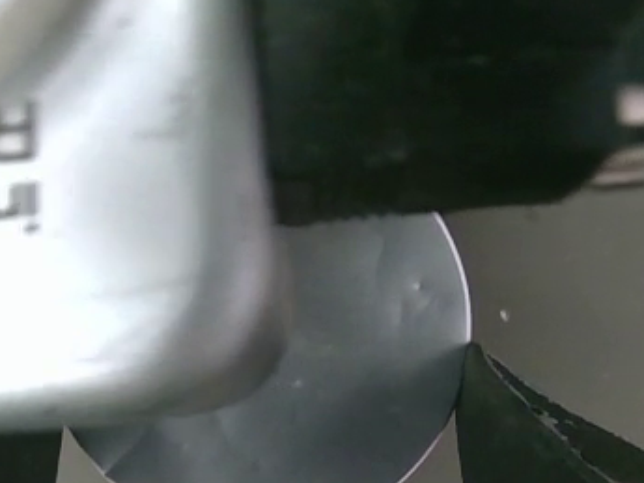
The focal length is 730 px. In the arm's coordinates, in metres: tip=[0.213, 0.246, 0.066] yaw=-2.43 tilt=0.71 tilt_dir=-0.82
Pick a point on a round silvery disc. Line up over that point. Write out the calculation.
Round silvery disc: pixel (353, 407)
Where the gripper would land: (263, 373)
Gap right in the picture ≈ 0.018 m
Gap up in the picture ≈ -0.004 m
Picture right, in the arm's axes = (cos(yaw), sin(yaw)) = (cos(-2.43), sin(-2.43)) = (-0.757, -0.653)
Picture up, in the arm's axes = (-sin(yaw), cos(yaw)) = (0.653, -0.757)
Move = gap right · picture right + gap up · picture up = 0.018 · (-0.757, -0.653) + (-0.004) · (0.653, -0.757) = (-0.016, -0.009) m
New position = tip + move = (0.213, 0.246) + (-0.016, -0.009) = (0.197, 0.237) m
Distance to move = √((-0.016)² + (-0.009)²) = 0.018 m
Lined up already (within 0.02 m)? 0.018 < 0.02, so yes
